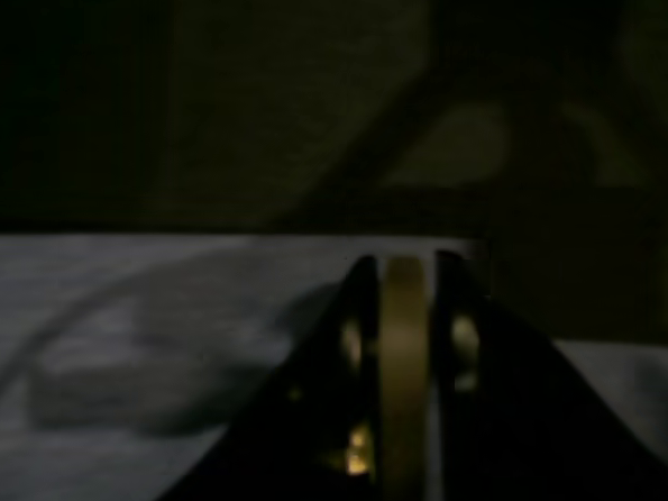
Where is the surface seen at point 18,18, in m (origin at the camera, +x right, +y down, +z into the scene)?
(-0.058, -0.043, 0.129)

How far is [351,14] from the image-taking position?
123 mm

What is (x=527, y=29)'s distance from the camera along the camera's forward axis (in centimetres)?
11.9

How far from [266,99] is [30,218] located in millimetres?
52

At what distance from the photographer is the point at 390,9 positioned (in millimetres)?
122

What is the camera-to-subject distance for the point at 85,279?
12.8 cm

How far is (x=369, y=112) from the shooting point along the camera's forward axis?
123mm

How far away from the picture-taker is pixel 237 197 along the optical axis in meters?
0.126

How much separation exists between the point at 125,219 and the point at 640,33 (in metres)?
0.107

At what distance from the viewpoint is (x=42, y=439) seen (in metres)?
0.128

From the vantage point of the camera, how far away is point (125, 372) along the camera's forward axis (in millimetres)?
126

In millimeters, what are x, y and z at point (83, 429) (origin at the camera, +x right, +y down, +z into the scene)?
(-49, 36, 127)

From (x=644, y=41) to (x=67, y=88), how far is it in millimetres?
112

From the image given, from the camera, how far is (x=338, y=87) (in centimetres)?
12.4

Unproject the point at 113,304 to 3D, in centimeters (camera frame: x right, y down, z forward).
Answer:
(-4.2, 1.1, 12.7)

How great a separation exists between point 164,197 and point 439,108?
0.186 feet

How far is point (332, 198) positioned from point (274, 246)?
1.5cm

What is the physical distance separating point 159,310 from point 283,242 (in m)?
0.028
